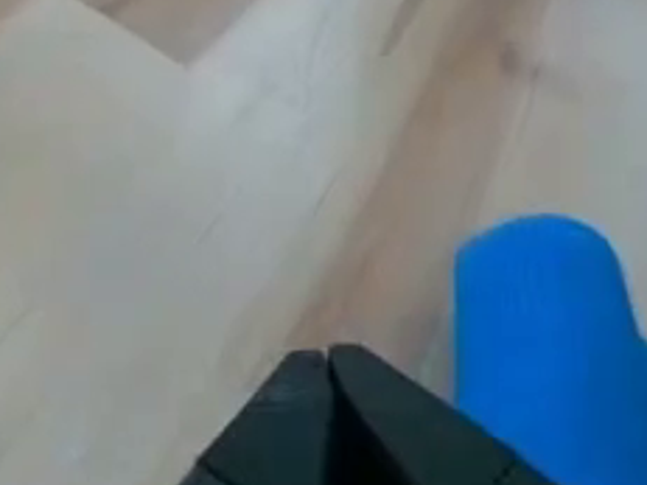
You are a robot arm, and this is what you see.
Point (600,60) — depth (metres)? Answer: 0.359 m
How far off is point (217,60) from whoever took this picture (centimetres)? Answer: 25.0 cm
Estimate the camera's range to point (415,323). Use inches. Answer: 8.5 in
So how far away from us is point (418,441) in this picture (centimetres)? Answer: 7.9 cm
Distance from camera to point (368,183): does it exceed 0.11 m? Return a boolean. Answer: True
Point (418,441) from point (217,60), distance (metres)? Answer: 0.187 m
